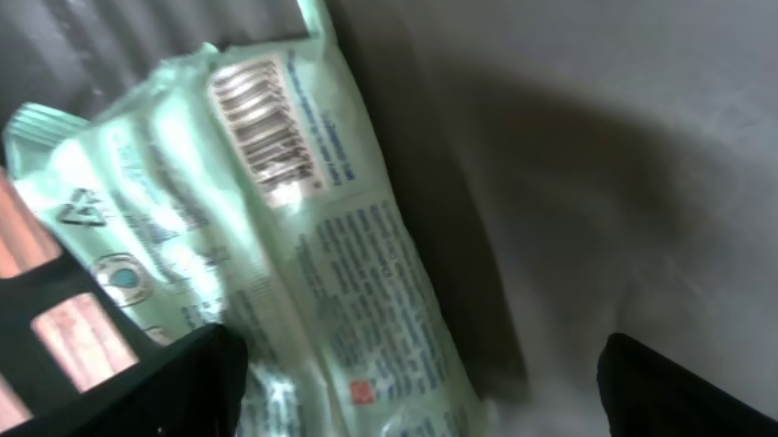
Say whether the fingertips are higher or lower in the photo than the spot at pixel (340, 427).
higher
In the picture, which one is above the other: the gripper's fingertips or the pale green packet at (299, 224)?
the pale green packet at (299, 224)
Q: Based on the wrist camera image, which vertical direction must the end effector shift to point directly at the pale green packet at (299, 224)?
up
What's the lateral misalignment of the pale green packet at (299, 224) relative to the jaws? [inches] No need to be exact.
1 inch to the left
